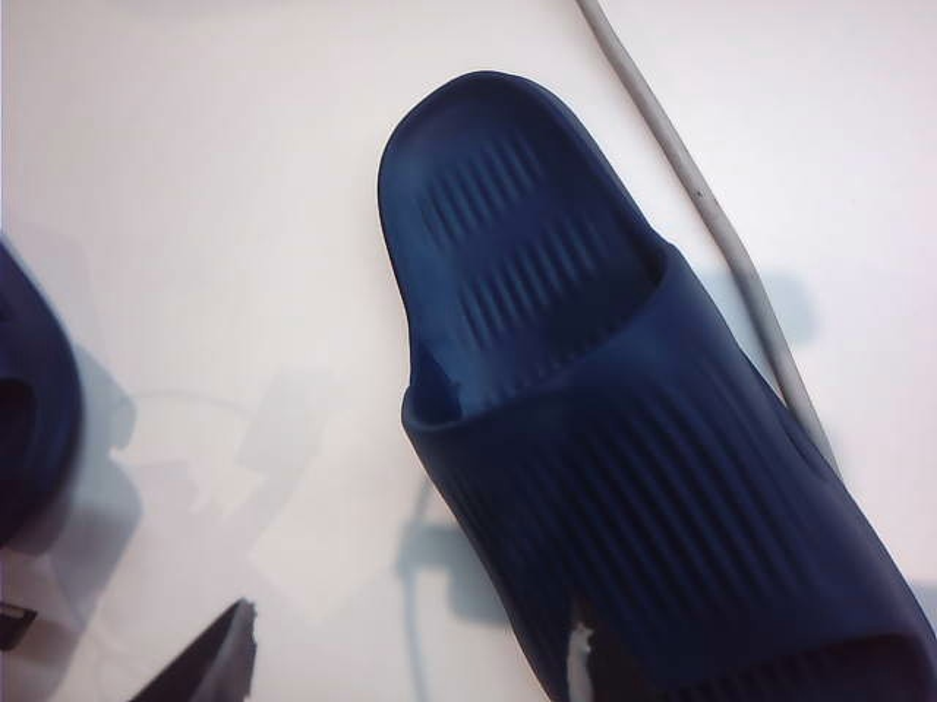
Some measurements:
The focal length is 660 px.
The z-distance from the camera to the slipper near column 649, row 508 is 17.0cm.
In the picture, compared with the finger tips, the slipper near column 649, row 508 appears higher.
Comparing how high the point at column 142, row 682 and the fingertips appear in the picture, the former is lower.
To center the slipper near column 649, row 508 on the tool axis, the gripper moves 5.1cm to the right and 4.2cm down.
